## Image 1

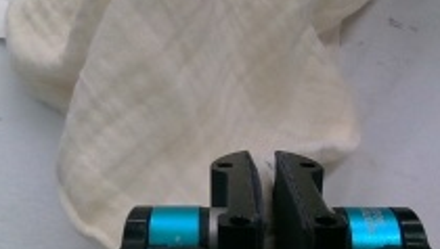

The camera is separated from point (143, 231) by 8.2 centimeters.
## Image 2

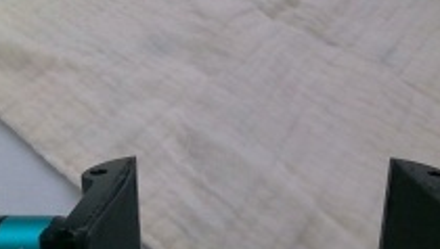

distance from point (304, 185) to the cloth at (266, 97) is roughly 4.9 centimeters
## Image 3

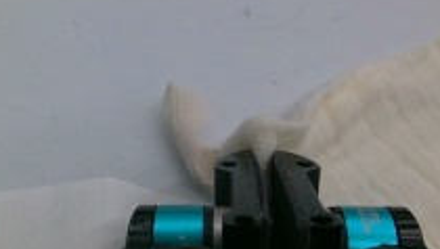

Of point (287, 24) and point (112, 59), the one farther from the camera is point (287, 24).
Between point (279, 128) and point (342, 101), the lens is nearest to point (279, 128).
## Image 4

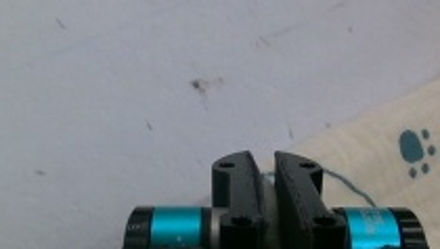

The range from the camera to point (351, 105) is 18.7 centimeters.
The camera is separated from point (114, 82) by 16.7 centimeters.
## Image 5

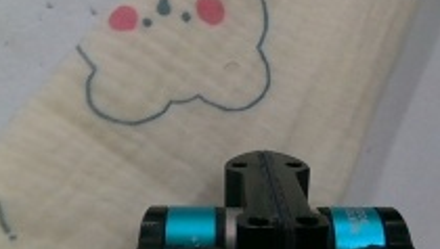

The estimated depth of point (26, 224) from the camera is 8.4 centimeters.
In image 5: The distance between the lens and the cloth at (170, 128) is 10.1 centimeters.
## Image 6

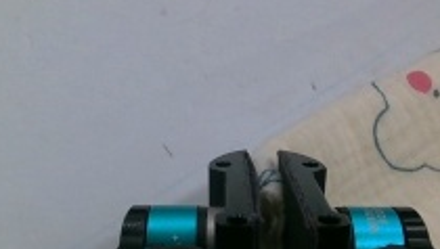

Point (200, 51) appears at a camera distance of 18.9 centimeters.
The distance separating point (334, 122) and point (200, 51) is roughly 6.3 centimeters.
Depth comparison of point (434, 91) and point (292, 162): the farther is point (434, 91).
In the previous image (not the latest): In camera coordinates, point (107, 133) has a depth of 9.6 centimeters.
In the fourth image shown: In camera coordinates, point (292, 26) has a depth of 21.0 centimeters.
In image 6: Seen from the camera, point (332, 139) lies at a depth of 15.4 centimeters.
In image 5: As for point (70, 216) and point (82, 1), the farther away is point (82, 1).
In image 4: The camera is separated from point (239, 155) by 11.1 centimeters.
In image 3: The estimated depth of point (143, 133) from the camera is 12.5 centimeters.
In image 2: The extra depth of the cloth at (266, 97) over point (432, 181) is 11.7 centimeters.
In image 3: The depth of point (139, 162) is 11.9 centimeters.
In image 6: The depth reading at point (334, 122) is 15.9 centimeters.
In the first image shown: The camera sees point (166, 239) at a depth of 8.1 centimeters.
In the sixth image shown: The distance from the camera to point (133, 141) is 15.9 centimeters.
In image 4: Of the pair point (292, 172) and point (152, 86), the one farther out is point (152, 86).
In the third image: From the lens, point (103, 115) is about 12.6 centimeters away.
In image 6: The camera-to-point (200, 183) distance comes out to 15.1 centimeters.
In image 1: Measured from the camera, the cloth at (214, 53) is 16.8 centimeters away.
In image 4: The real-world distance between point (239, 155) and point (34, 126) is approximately 7.5 centimeters.
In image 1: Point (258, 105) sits 17.6 centimeters from the camera.
